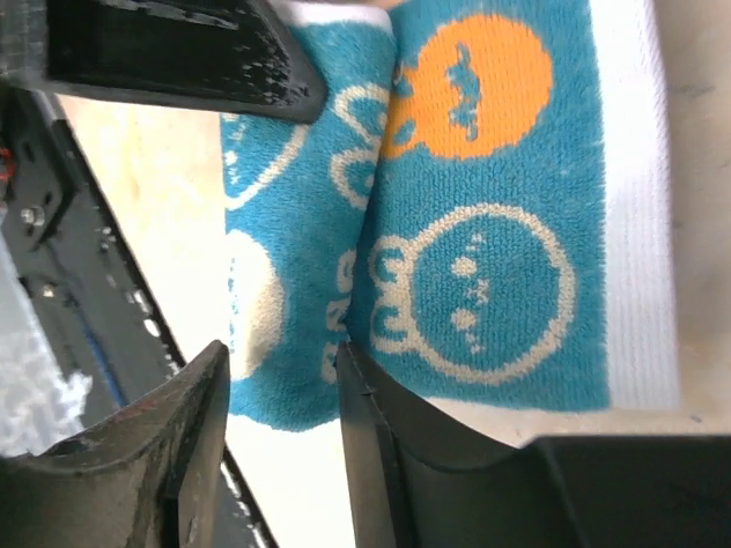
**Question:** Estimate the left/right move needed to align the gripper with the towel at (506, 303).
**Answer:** Right: 60mm.

